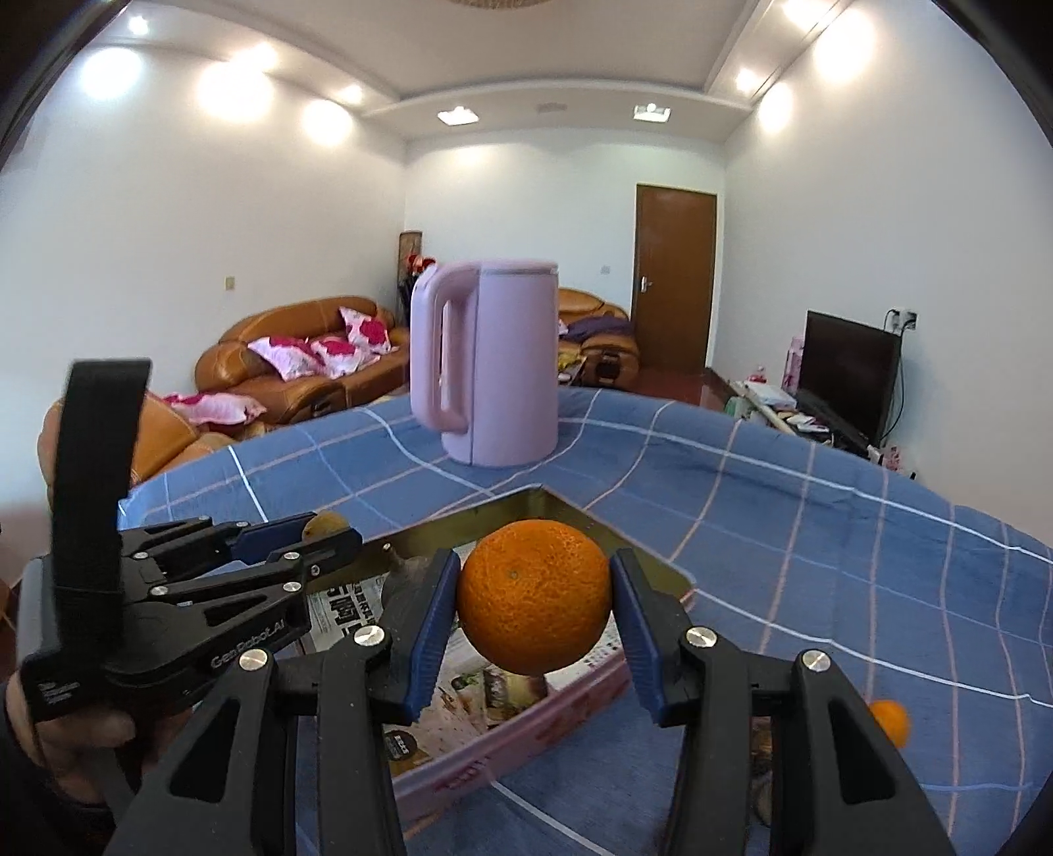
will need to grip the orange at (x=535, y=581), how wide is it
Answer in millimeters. Best guess: 42mm.
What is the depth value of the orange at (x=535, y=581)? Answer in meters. 0.100m from the camera.
